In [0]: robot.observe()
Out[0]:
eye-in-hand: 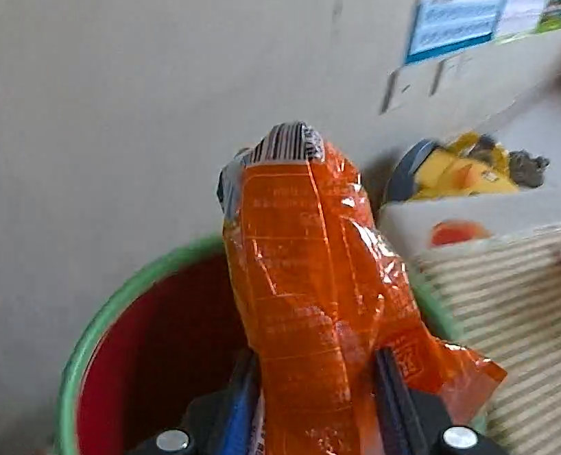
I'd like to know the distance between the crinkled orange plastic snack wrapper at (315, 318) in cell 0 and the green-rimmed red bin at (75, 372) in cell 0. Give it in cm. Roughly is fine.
About 18 cm
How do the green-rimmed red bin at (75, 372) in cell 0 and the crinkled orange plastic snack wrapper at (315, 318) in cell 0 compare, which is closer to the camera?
The crinkled orange plastic snack wrapper
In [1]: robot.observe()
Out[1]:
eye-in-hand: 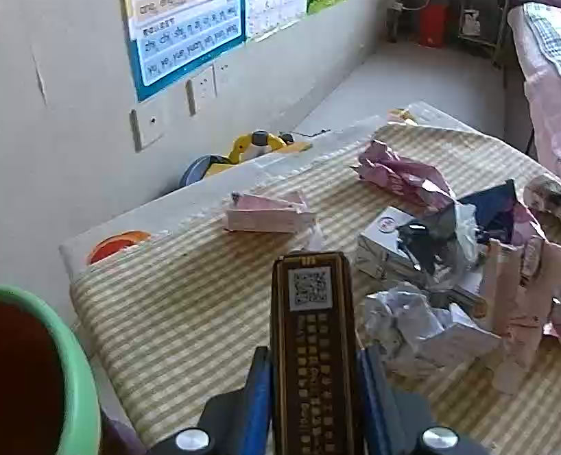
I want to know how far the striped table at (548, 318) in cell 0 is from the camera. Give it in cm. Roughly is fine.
About 28 cm
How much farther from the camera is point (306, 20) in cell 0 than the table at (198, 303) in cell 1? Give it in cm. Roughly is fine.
15 cm
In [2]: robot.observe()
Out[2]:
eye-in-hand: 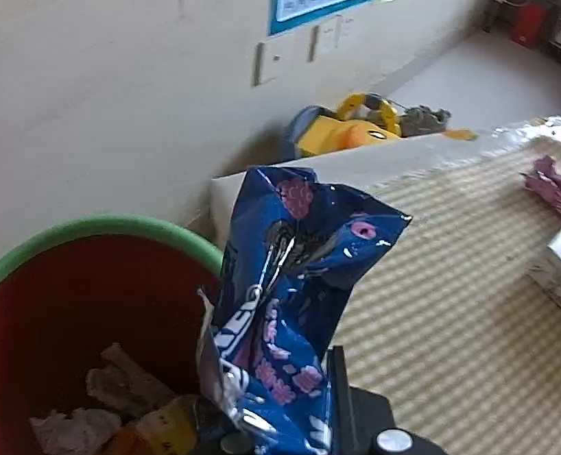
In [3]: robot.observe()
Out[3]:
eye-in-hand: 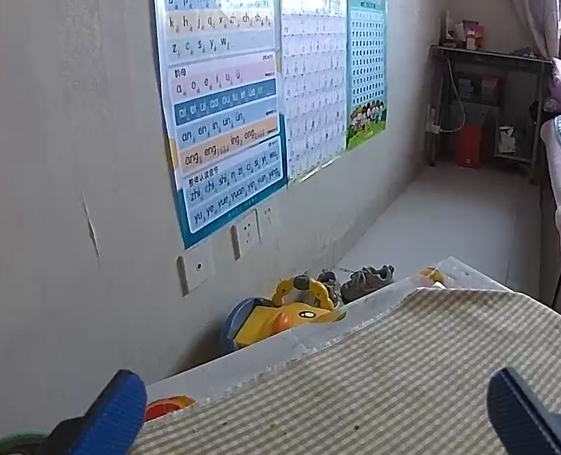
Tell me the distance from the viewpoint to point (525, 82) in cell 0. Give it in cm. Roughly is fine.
About 127 cm
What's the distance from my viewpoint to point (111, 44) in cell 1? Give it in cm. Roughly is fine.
About 63 cm
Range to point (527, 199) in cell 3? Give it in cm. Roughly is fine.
About 194 cm
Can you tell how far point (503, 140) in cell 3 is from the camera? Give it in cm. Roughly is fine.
About 225 cm
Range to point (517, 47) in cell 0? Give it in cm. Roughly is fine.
About 103 cm
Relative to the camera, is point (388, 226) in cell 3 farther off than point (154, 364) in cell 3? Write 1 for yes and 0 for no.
1
